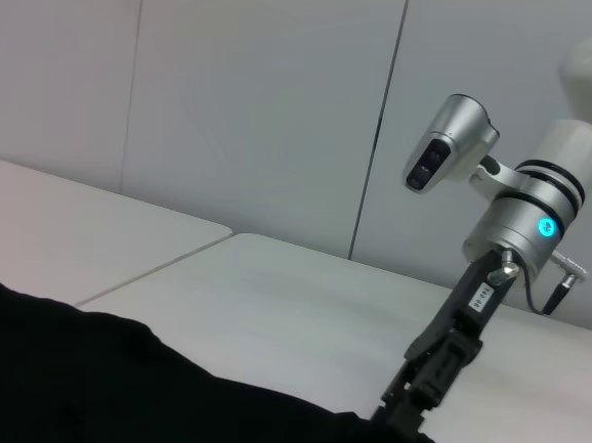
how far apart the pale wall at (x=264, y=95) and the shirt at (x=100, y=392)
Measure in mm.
543 millimetres or so.
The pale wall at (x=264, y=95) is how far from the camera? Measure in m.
0.876 metres or so.
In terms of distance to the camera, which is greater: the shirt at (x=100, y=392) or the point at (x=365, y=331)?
The point at (x=365, y=331), I'd say.
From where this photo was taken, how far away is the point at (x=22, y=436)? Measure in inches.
It's about 14.8 inches away.
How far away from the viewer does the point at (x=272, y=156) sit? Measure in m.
Roughly 0.891 metres from the viewpoint.
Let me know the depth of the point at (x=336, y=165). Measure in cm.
86.8 centimetres.
